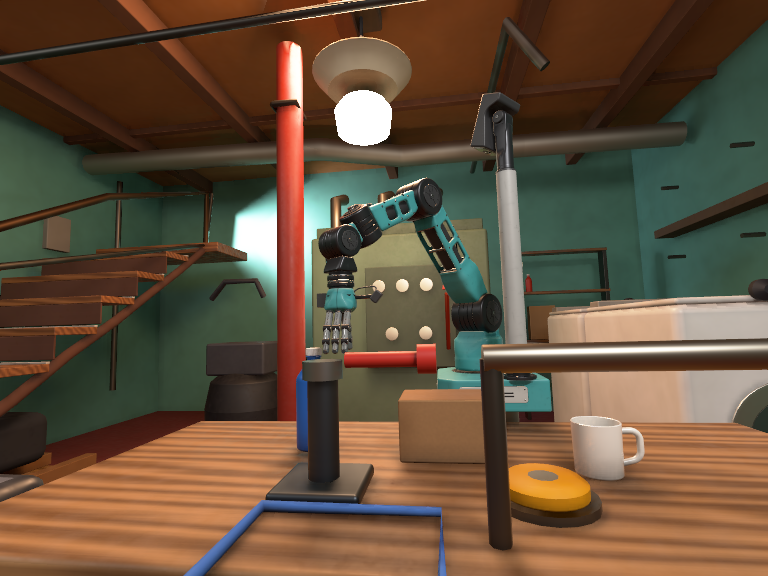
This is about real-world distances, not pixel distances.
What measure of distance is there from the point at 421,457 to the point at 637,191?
16.837 feet

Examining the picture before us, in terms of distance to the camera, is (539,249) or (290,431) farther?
(539,249)

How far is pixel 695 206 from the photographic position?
12.061ft

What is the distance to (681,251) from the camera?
391.6 centimetres

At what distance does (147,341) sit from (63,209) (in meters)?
3.135

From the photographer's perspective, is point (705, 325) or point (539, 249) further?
point (539, 249)

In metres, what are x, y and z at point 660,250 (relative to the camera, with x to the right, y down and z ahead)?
(2.974, -0.403, 4.283)

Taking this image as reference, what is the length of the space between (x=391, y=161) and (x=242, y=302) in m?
2.794

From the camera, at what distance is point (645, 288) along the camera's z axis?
4627mm

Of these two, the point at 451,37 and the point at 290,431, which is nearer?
the point at 290,431

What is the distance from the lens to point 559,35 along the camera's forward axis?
290.6 centimetres

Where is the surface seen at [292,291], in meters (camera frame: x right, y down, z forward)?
(-0.587, 0.022, 2.555)

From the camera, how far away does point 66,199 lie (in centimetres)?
417.1

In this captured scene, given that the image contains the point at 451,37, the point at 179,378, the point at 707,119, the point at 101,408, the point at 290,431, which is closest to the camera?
the point at 290,431

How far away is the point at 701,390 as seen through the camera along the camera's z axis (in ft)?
5.385

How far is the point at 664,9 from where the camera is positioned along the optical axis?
105.94 inches

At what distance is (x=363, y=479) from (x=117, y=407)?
524.8cm

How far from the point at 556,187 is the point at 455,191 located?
1.226 m

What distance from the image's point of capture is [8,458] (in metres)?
2.353

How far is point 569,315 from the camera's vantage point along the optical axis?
10.092 feet

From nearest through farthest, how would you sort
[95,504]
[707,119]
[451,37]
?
1. [95,504]
2. [451,37]
3. [707,119]

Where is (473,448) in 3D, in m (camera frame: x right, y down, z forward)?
(0.169, 0.304, 0.753)

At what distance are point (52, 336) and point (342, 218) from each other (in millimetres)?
2519
